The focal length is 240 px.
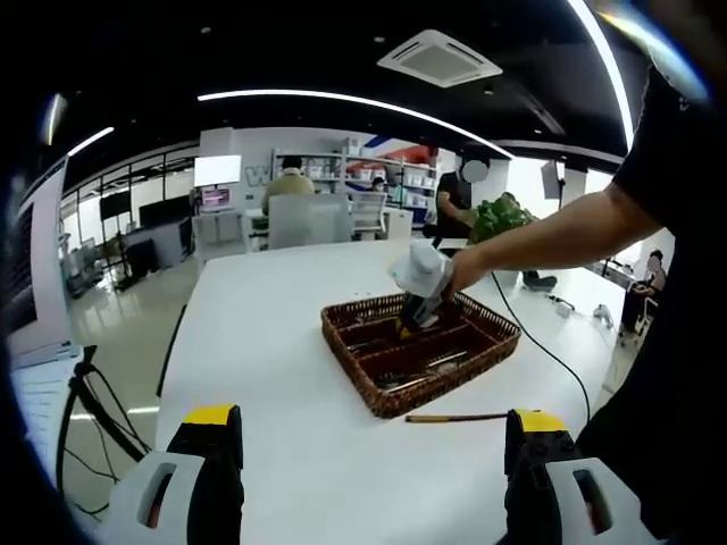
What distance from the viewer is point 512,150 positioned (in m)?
4.229

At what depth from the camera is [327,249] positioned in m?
1.076

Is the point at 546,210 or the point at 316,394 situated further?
the point at 546,210

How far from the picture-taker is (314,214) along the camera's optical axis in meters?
1.255

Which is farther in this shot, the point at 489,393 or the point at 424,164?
the point at 424,164

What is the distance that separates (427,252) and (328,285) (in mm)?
449

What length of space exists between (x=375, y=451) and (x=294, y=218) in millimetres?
1228

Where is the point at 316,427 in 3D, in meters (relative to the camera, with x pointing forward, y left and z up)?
(0.277, 0.081, -0.175)

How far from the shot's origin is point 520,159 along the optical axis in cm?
417.9

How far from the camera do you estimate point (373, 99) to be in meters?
3.025

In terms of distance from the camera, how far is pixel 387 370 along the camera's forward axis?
38.3 centimetres

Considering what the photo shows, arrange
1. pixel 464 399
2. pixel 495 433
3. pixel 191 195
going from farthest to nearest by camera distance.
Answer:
1. pixel 191 195
2. pixel 464 399
3. pixel 495 433

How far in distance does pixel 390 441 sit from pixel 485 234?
78.9 centimetres

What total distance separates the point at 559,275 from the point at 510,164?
5.048m

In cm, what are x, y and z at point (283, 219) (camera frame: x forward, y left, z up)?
(119.2, 51.2, 41.3)

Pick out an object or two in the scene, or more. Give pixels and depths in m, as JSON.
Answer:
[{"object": "white table", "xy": [261, 341], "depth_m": 0.434}, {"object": "potted plant", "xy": [496, 212], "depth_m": 0.777}, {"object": "basket", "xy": [366, 382], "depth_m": 0.310}, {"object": "wooden-handled utensil", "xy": [456, 418], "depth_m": 0.304}]

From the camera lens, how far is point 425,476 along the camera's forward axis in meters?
0.223

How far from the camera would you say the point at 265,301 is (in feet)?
1.916
